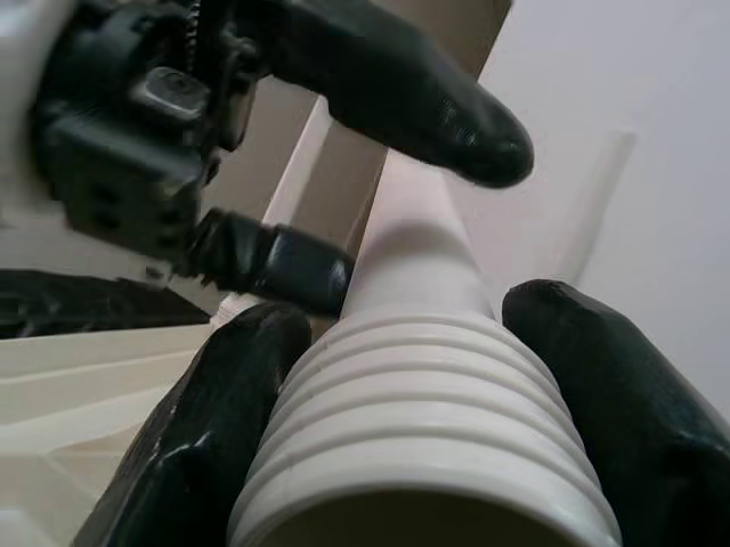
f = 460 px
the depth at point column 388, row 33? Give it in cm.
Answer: It's about 9.0 cm away.
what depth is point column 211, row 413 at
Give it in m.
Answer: The depth is 0.060 m.
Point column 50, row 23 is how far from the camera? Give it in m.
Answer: Close to 0.080 m.
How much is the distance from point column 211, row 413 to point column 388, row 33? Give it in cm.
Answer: Estimated: 7.6 cm.
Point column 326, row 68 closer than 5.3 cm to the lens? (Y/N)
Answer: N
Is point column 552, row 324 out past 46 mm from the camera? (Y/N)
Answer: Y
